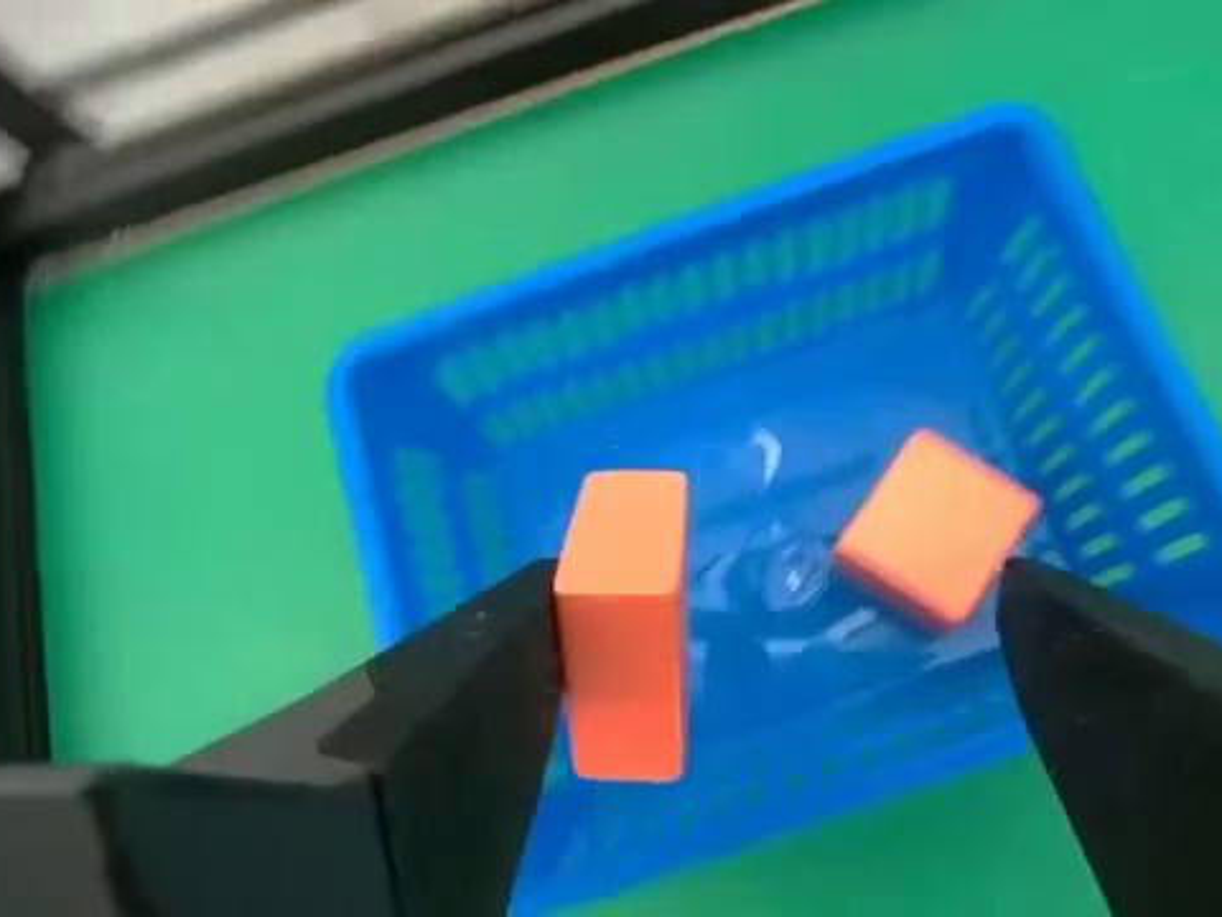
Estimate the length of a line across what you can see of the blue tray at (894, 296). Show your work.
True size ≈ 11.5 cm
Edges: (695, 215), (906, 792)
Apparent size = √((906 - 695)² + (792 - 215)²) = 614 px
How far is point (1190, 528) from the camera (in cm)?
15.0
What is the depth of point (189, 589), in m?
0.219
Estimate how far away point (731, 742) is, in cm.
19.2
